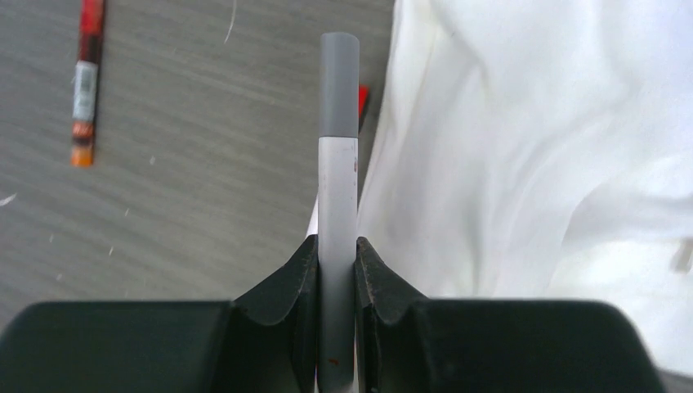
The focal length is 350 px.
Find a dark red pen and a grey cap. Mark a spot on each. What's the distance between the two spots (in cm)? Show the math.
Dark red pen: pixel (85, 102), depth ≈ 19.8 cm
Grey cap: pixel (337, 42), depth ≈ 10.2 cm
Gap in the image plane ≈ 14.5 cm
Depth gap = 19.8 - 10.2 = 9.6 cm
Distance = √(gap in the image plane² + depth gap²) = √(14.5² + 9.6²) = 17.4 cm
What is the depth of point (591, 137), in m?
0.145
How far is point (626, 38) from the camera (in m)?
0.136
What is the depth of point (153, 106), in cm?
20.0
